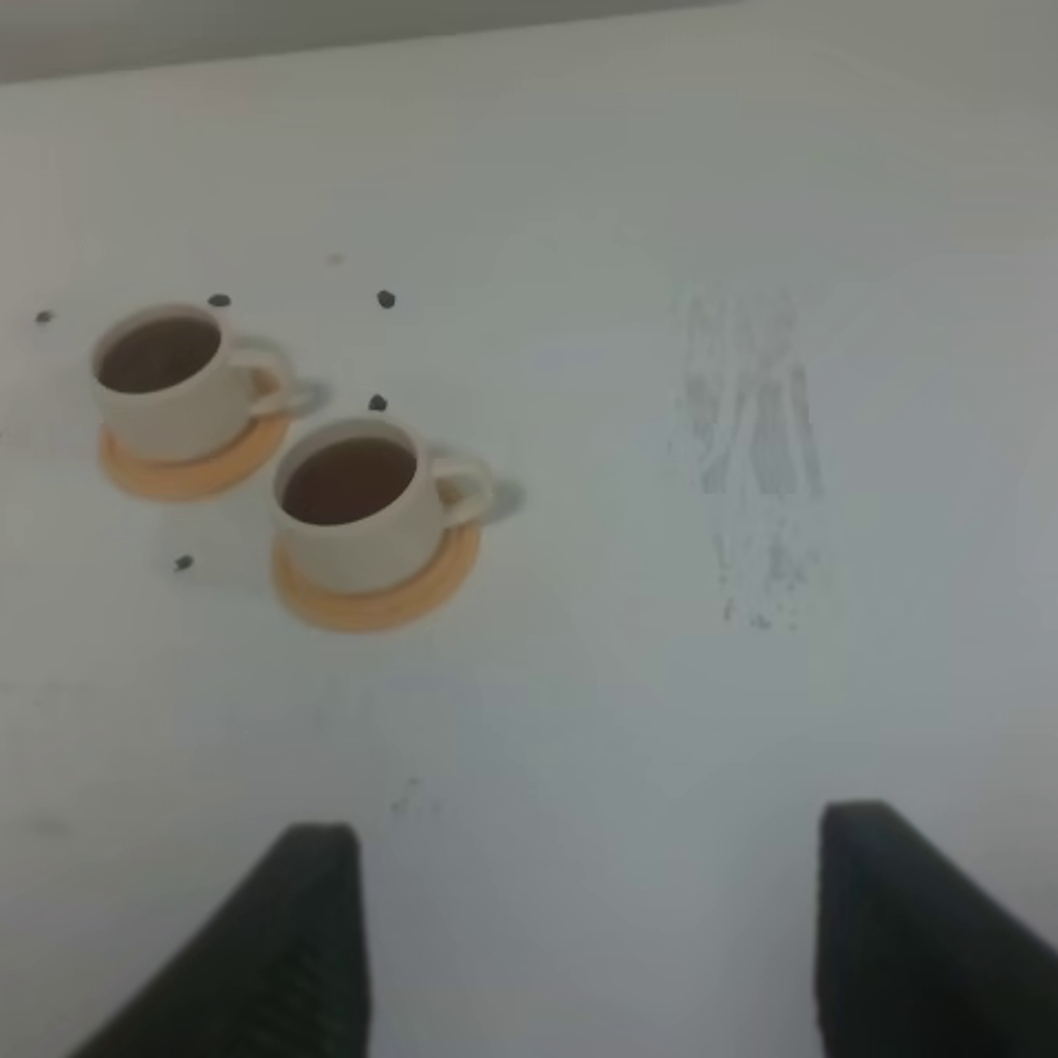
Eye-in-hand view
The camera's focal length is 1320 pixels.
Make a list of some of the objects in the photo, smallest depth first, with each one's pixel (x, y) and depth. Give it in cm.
- white coffee cup: [389, 547]; 43.2 cm
- round wooden coaster: [455, 558]; 45.8 cm
- white coffee cup: [192, 419]; 48.2 cm
- round wooden coaster: [258, 441]; 50.6 cm

